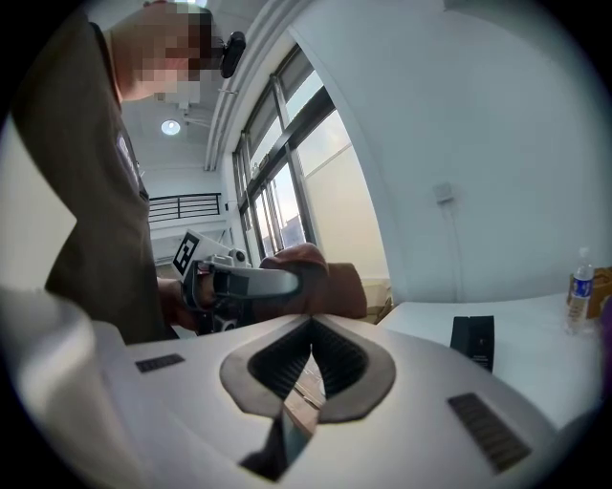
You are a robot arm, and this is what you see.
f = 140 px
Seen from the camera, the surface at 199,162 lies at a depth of 363.8 cm.
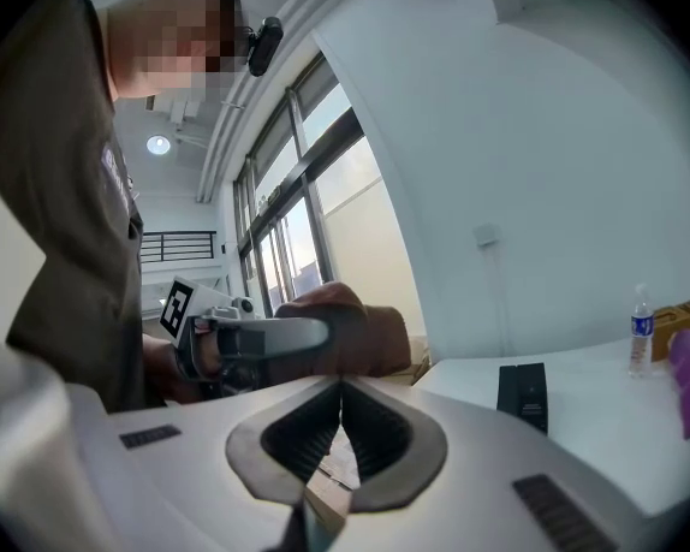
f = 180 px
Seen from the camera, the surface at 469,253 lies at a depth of 70.9 cm.
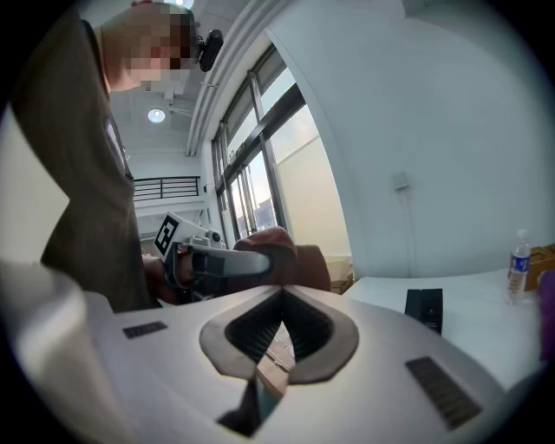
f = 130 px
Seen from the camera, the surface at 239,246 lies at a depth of 16.6 cm.
